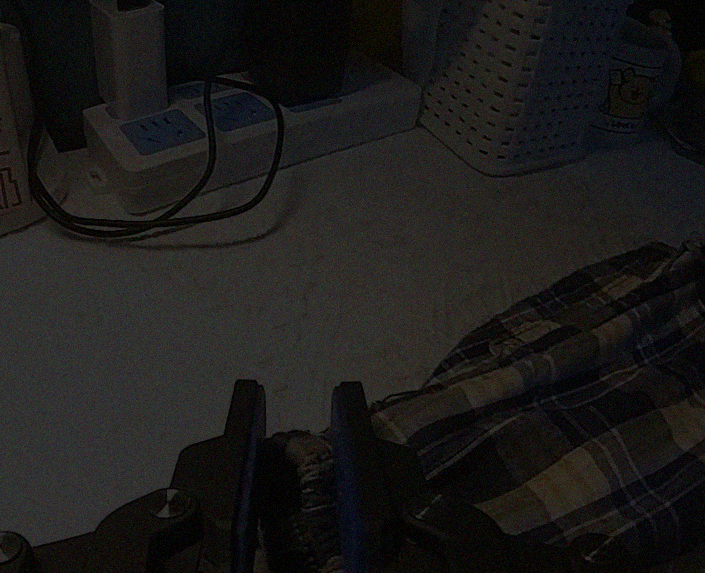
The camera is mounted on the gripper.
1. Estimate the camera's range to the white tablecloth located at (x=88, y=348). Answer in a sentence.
The white tablecloth located at (x=88, y=348) sits 18.5 cm from the camera.
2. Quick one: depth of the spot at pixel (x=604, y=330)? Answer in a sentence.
The distance between the lens and the spot at pixel (x=604, y=330) is 16.0 cm.
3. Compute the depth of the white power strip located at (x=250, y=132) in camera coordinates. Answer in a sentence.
The white power strip located at (x=250, y=132) is at a depth of 25.7 cm.
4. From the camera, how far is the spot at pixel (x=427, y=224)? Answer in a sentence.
The spot at pixel (x=427, y=224) lies at roughly 26.8 cm from the camera.
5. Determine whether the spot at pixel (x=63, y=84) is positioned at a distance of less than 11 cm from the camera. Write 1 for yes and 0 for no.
0
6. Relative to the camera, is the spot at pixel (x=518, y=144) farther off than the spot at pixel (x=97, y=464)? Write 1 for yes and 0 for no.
1
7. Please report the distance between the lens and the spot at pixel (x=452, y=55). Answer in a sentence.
The distance from the camera to the spot at pixel (x=452, y=55) is 29.3 cm.
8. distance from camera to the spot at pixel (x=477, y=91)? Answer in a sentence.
Relative to the camera, the spot at pixel (x=477, y=91) sits at a depth of 28.7 cm.
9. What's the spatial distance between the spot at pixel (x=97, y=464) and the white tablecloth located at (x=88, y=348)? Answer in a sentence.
The direct distance between the spot at pixel (x=97, y=464) and the white tablecloth located at (x=88, y=348) works out to 4.8 cm.
